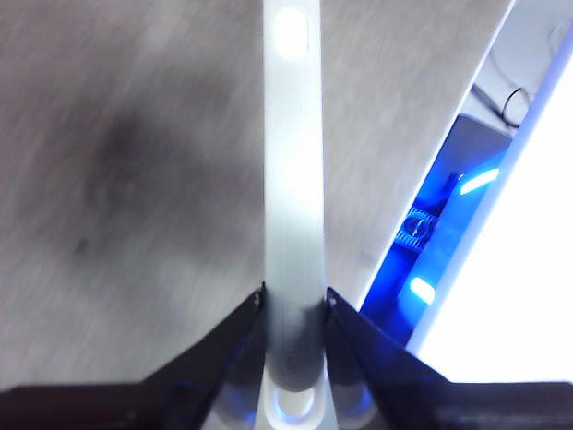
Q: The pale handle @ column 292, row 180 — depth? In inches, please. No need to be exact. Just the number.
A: 5
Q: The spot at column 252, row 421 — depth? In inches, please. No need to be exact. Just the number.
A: 4
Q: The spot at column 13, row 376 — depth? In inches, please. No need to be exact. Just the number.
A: 9
